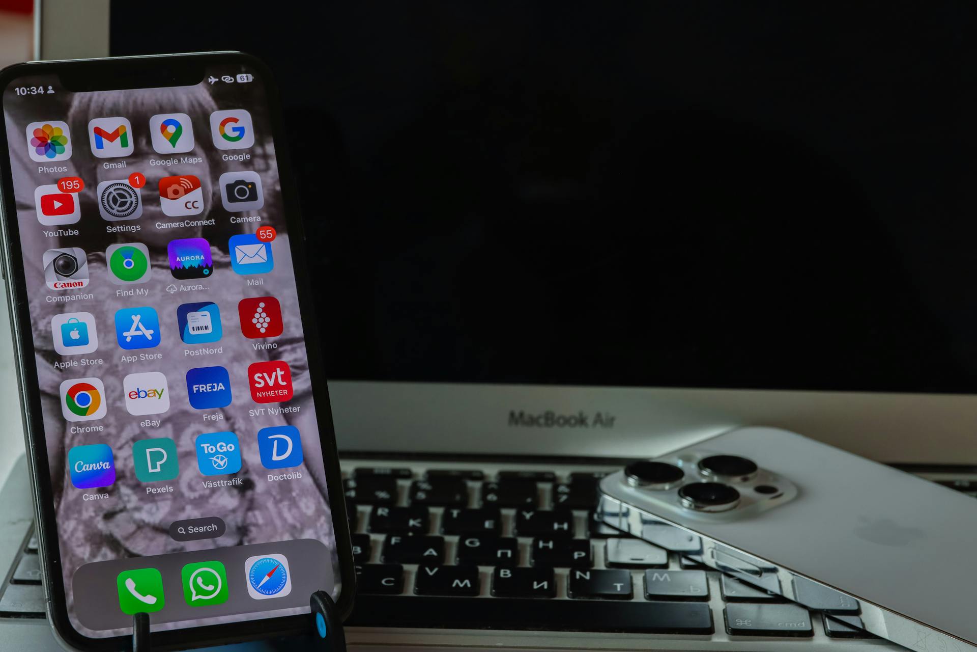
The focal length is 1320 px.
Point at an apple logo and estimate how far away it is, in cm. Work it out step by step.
Pixel: (886, 532)
Edge pixels: (855, 528), (924, 538)
Size in the image = √((924 − 855)² + (538 − 528)²) = 70 px
Real size ≈ 1.7 cm
Depth = focal length × real size / size in the image = 1320 × 1.7 / 70 = 32.1 cm
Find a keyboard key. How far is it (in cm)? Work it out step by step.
Pixel: (533, 616)
Edge pixels: (354, 613), (711, 619)
Size in the image = √((711 − 354)² + (619 − 613)²) = 357 px
Real size ≈ 8.4 cm
Depth = focal length × real size / size in the image = 1320 × 8.4 / 357 = 31.1 cm
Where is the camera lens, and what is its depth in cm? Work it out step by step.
Pixel: (653, 474)
Edge pixels: (624, 472), (684, 476)
Size in the image = √((684 − 624)² + (476 − 472)²) = 60 px
Real size ≈ 1.6 cm
Depth = focal length × real size / size in the image = 1320 × 1.6 / 60 = 35.2 cm
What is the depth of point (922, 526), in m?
0.331
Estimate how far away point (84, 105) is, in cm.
31.6
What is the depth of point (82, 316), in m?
0.309
